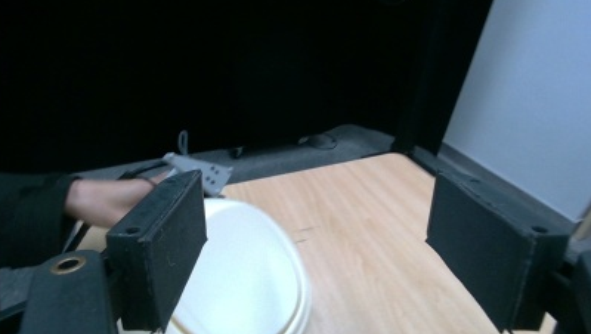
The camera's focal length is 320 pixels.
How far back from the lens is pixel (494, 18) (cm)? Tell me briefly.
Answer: Along the camera's viewing axis, pixel (494, 18) is 147.4 centimetres out.
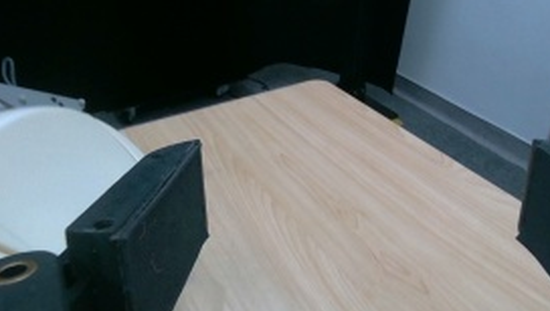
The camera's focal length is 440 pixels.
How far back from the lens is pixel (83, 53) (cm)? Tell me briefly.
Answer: Along the camera's viewing axis, pixel (83, 53) is 149.0 centimetres out.
